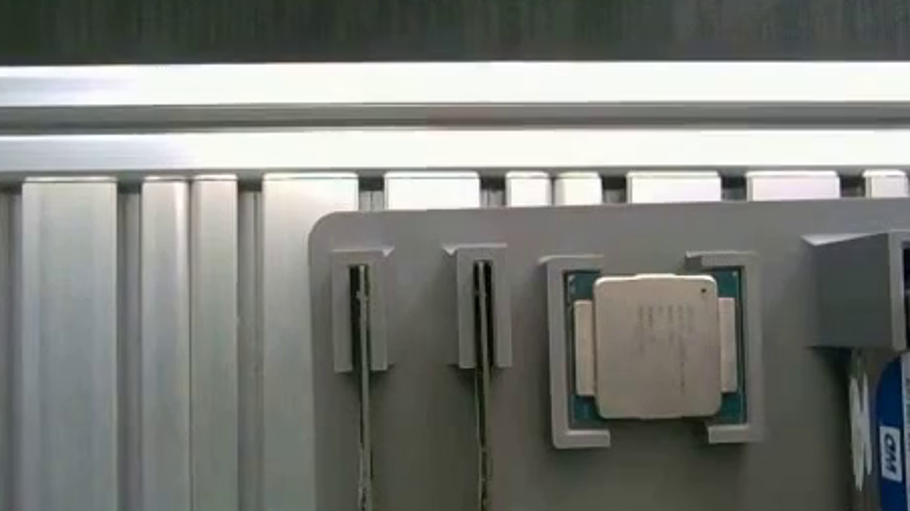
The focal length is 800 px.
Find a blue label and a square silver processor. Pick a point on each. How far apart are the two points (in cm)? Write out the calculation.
Blue label: at (888, 403), depth ~ 22.5 cm
Square silver processor: at (657, 318), depth ~ 23.8 cm
Difference in the image plane ~ 6.7 cm
Depth difference = 23.8 - 22.5 = 1.3 cm
Straight-line distance = sqrt(difference in the image plane**2 + depth difference**2) = sqrt(6.7**2 + 1.3**2) = 6.8 cm
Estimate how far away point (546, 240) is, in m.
0.25
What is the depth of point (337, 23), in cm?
110.3
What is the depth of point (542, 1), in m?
1.11
